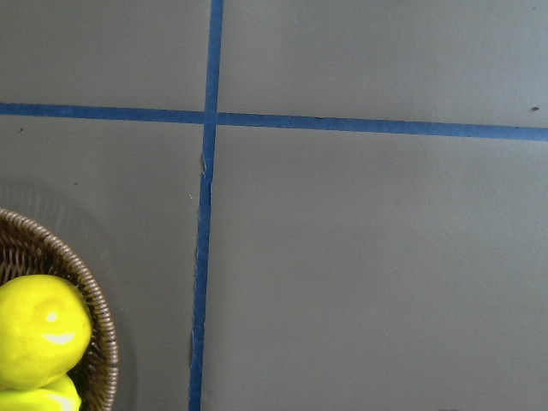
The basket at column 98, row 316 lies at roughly 287 millimeters from the camera.
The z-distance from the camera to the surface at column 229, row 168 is 324 millimeters.
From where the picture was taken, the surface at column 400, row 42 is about 318 millimeters away.
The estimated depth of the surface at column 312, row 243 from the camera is 324 millimeters.
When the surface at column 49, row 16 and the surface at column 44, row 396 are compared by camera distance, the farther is the surface at column 49, row 16.
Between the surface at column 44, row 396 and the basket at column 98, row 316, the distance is 62 millimeters.
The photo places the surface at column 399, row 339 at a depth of 324 millimeters.
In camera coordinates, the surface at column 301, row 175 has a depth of 322 millimeters.
